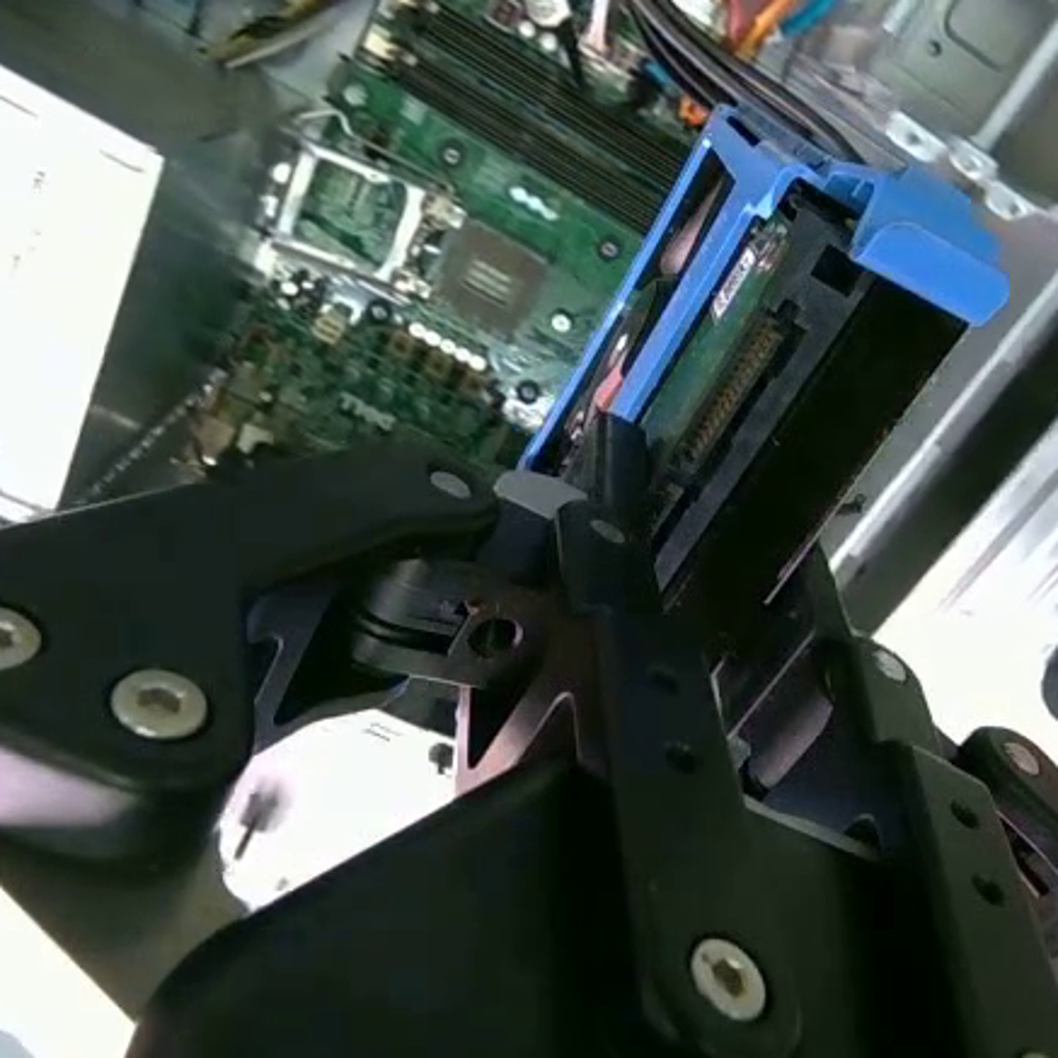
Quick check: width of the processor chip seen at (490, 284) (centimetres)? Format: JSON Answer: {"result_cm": 4.2}
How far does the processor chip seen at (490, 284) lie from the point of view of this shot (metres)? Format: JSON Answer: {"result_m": 0.418}
